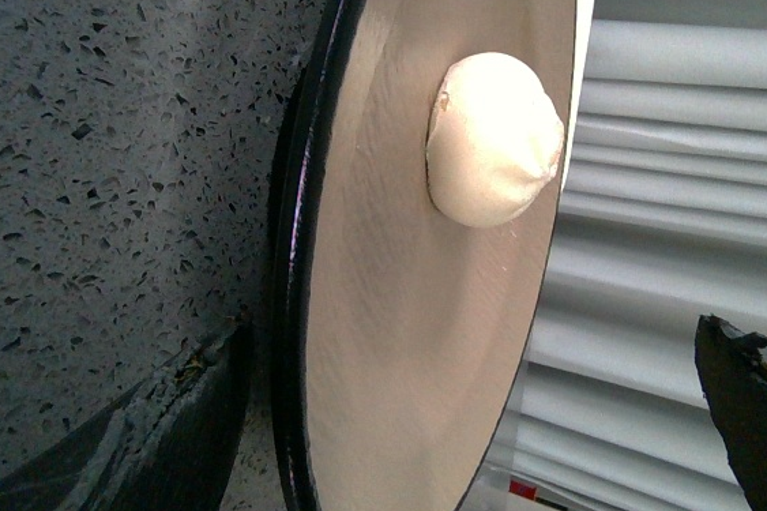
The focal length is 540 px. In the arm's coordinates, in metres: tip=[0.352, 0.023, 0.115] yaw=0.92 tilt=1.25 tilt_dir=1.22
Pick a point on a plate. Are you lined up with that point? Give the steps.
Plate: at (406, 305)
Where the gripper would land if it went straight down: (190, 285)
Offset right in the image ~ 0.076 m
Offset up in the image ~ -0.032 m
Image right, in the arm's axes = (cos(yaw), sin(yaw)) = (cos(0.92), sin(0.92)) = (0.606, 0.796)
Image up, in the arm's axes = (-sin(yaw), cos(yaw)) = (-0.796, 0.606)
Move = offset right * image right + offset up * image up = 0.076 * (0.606, 0.796) + (-0.032) * (-0.796, 0.606) = (0.072, 0.041) m
Target = tip + move = (0.352, 0.023) + (0.072, 0.041) = (0.424, 0.064) m
Length of the move = sqrt(0.072**2 + 0.041**2) = 0.083 m
Lined up (within 0.02 m)? 0.083 >= 0.02, so no
